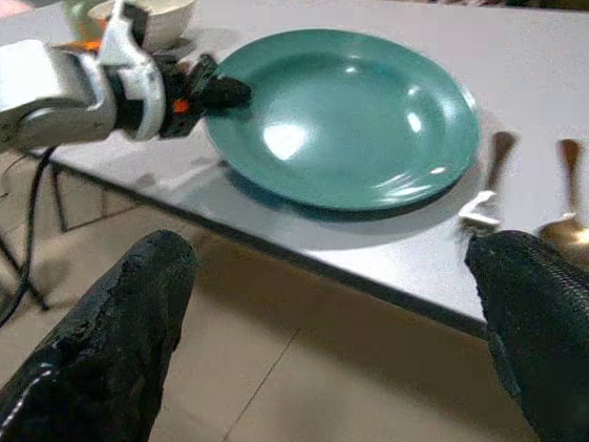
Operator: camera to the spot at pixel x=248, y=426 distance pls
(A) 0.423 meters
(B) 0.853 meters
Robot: (B) 0.853 meters
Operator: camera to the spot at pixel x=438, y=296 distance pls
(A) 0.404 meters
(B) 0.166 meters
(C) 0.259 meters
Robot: (C) 0.259 meters
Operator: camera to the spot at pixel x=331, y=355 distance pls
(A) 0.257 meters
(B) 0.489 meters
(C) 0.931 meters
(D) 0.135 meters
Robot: (C) 0.931 meters
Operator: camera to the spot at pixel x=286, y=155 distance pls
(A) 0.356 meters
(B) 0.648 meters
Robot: (A) 0.356 meters
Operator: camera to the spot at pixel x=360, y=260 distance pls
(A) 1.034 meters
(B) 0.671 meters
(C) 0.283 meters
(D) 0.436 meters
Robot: (C) 0.283 meters
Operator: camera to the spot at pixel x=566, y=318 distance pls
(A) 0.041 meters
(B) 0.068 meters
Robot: (B) 0.068 meters
